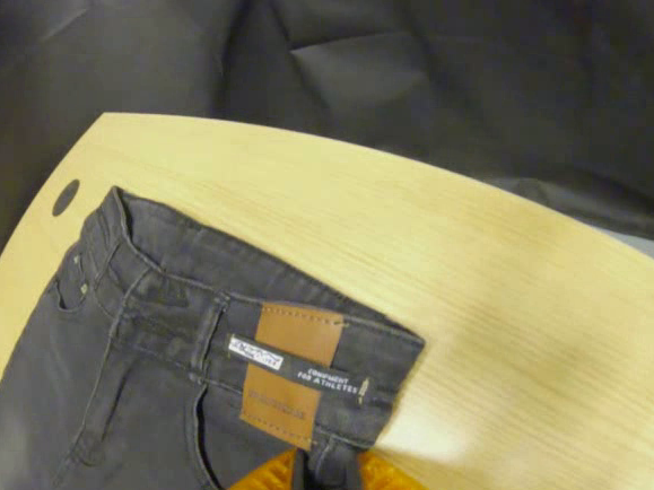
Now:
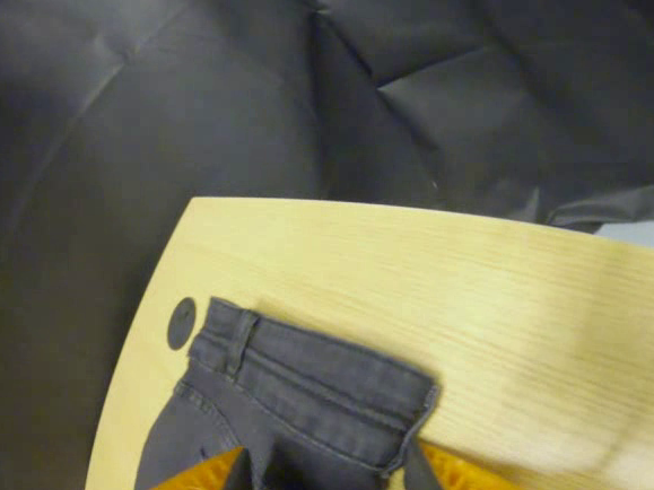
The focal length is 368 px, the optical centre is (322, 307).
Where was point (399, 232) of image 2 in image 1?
[198, 137]
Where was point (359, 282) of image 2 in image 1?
[167, 164]
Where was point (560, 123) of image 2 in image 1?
[448, 107]
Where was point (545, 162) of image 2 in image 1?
[425, 137]
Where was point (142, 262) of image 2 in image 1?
[50, 160]
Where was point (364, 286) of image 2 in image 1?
[168, 166]
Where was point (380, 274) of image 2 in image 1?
[178, 159]
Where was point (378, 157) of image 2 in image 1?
[271, 107]
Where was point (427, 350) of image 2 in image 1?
[181, 196]
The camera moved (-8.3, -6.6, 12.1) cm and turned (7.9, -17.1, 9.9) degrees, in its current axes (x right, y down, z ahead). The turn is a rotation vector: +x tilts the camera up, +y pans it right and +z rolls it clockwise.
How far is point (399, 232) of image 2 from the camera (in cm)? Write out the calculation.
In image 1: (198, 137)
Lens distortion: too large to triangulate
Depth ≈ 19.1 cm
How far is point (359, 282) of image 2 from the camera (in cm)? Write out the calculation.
In image 1: (167, 164)
Lens distortion: too large to triangulate
Depth ≈ 19.9 cm
